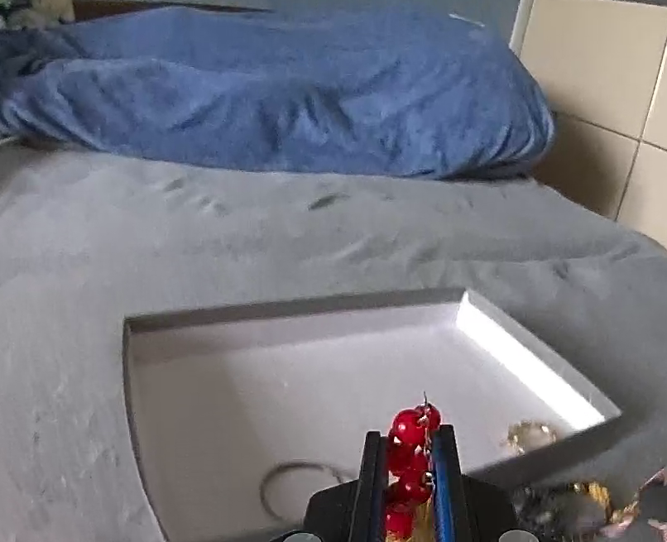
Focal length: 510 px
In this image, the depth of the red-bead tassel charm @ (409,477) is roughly 11.2 cm.
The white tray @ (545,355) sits 36.5 cm from the camera.
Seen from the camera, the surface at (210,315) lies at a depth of 35.4 cm.
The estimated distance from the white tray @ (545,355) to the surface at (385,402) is 13.4 cm.
